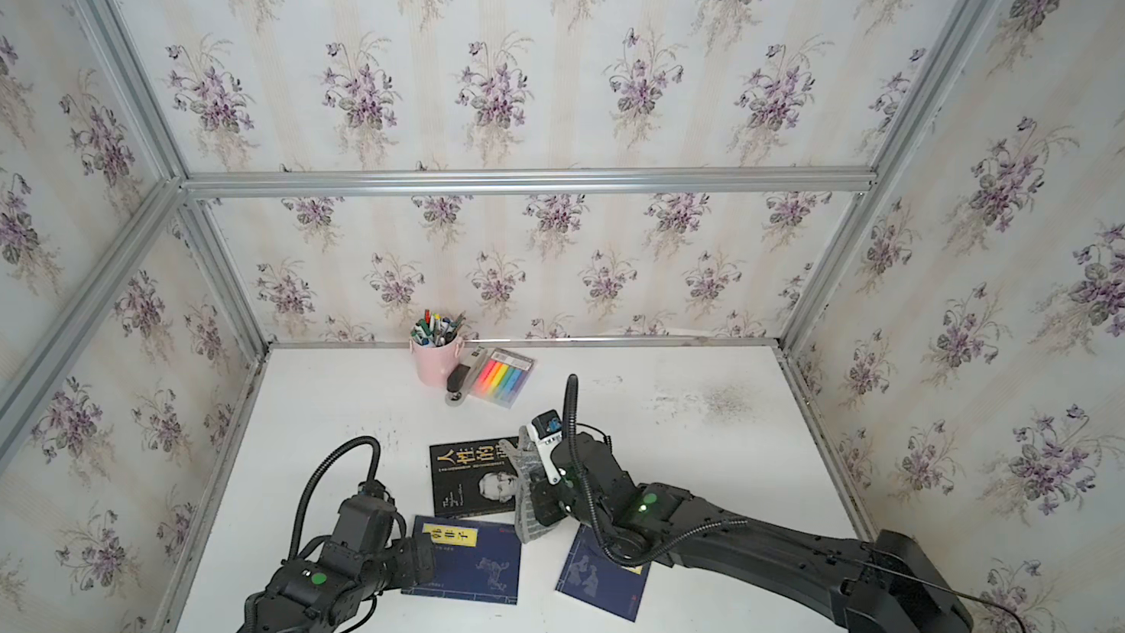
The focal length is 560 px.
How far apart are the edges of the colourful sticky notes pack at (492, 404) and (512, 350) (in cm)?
13.8
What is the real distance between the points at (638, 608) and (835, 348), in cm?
69.3
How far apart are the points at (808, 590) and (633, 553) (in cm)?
17.5
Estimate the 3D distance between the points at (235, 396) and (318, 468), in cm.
68.7
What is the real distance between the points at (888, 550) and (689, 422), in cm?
65.4
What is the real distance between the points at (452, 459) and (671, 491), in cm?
49.7
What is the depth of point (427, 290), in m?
1.183
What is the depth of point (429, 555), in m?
0.765
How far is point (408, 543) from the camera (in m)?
0.748
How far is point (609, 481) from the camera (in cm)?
63.5
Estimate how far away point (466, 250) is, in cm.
111.8
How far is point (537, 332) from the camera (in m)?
1.270
